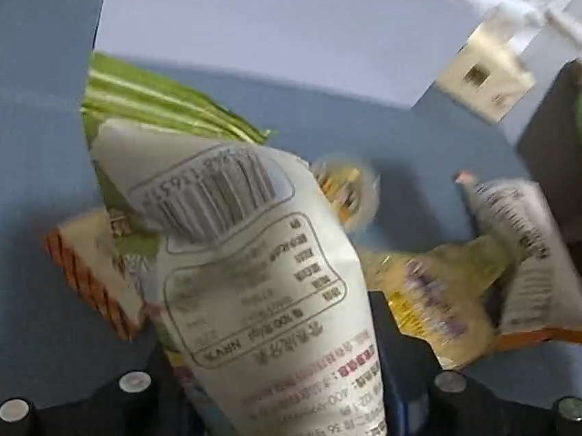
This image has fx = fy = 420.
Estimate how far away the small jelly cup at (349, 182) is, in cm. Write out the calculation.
Actual size ≈ 4.3 cm
Edge pixels: (334, 156), (371, 221)
Apparent size = √((371 − 334)² + (221 − 156)²) = 75 px
Depth = focal length × actual size ÷ apparent size = 420 × 4.3 ÷ 75 = 24.1 cm
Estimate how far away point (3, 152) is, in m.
0.175
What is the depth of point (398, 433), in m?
0.069
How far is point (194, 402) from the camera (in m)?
0.075
